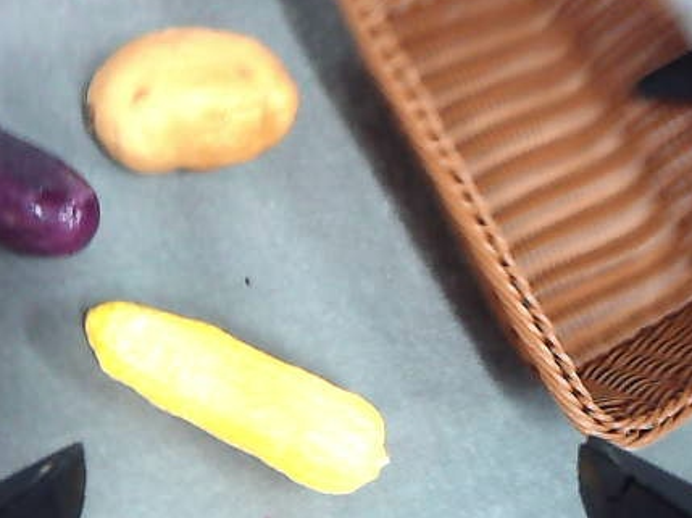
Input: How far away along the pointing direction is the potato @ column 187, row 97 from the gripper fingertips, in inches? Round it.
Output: 8 in
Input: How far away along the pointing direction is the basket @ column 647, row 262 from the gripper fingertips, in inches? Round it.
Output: 12 in
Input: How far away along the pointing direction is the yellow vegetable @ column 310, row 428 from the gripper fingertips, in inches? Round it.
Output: 5 in
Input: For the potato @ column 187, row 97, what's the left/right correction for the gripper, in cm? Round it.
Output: 6 cm left
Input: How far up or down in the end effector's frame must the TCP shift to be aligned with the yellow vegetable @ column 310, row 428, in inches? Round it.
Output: 3 in down
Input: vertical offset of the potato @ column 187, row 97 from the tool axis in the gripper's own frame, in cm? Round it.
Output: 5 cm up
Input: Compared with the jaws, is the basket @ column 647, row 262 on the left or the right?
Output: Right
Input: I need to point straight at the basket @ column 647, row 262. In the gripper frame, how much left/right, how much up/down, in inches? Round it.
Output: 7 in right, 2 in down
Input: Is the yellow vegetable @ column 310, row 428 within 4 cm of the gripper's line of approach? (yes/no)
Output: No
